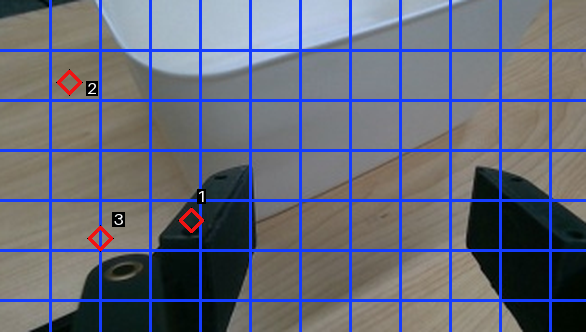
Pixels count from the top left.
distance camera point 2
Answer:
The camera is 0.35 meters from point 2.
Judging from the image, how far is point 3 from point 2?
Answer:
Around 0.16 meters, point to point.
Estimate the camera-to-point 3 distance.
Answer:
About 0.27 meters.
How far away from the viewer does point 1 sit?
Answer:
Approximately 0.08 meters.
